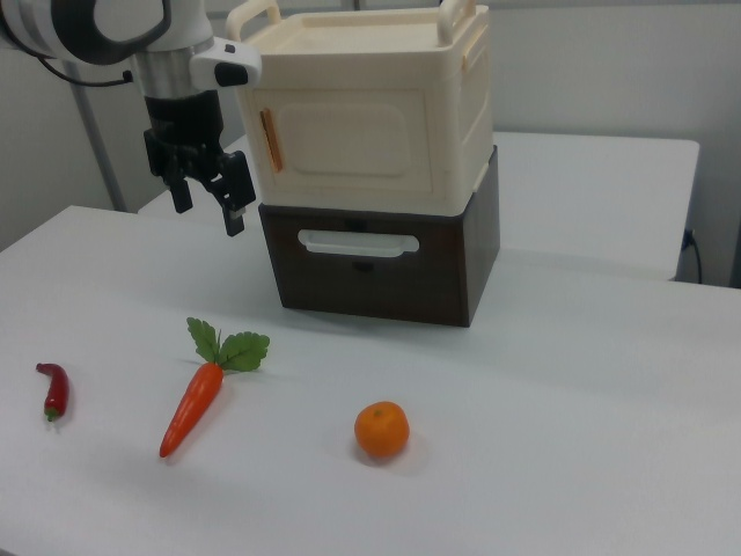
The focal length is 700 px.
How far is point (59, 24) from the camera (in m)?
0.58
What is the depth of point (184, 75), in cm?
69.6
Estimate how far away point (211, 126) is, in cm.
74.6
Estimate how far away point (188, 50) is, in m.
0.69
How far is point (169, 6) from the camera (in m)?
0.65
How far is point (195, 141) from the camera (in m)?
0.74
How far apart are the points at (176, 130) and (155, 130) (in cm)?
3.1
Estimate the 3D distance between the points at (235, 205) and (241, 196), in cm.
1.3
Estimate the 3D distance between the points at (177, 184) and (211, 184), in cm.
8.9
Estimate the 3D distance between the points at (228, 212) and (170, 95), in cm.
14.6
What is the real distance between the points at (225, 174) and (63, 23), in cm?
22.0
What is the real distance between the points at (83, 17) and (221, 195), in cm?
24.2
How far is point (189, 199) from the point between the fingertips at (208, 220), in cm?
4.5
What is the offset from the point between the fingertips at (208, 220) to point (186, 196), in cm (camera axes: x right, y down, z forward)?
-3.1, -3.1, 1.7
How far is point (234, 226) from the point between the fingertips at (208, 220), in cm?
5.7
